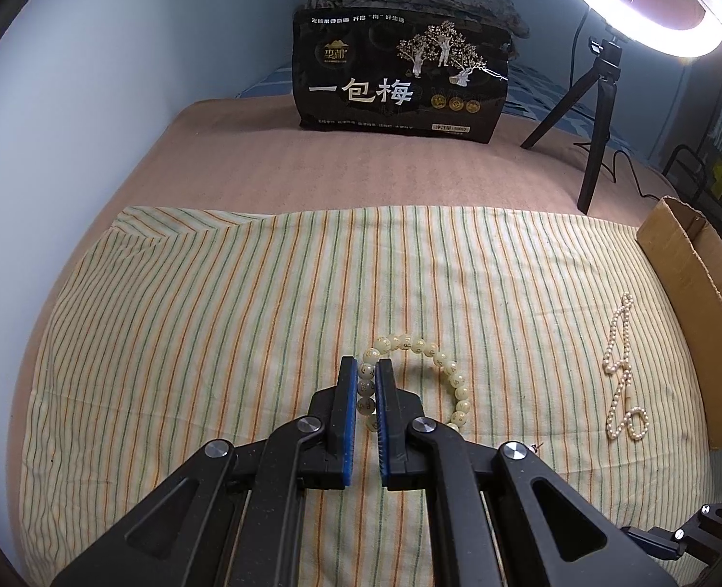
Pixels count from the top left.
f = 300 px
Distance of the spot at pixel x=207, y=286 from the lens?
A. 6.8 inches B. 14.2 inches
A
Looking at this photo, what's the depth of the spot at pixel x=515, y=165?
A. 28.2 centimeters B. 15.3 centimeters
A
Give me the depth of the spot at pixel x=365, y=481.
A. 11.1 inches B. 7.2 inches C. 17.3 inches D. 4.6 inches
D
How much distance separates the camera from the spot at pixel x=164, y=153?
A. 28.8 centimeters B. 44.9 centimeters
A
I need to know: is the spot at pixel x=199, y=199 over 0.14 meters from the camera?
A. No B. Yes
B
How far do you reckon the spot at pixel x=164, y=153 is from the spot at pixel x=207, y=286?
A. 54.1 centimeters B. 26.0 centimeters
B
